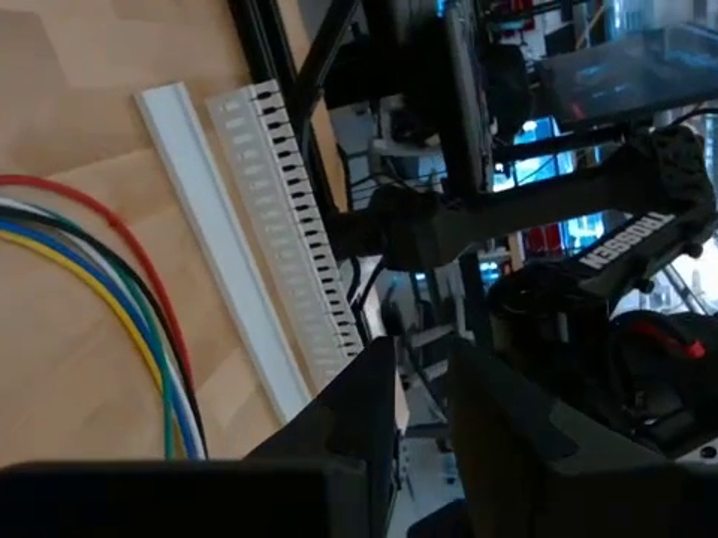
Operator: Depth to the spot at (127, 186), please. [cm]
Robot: 32.9 cm
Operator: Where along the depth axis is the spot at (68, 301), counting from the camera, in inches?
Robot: 10.9 in
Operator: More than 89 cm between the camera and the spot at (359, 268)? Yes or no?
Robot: No
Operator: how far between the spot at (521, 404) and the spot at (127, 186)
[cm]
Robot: 32.4 cm
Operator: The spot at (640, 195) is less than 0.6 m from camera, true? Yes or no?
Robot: Yes
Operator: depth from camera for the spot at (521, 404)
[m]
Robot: 0.070 m
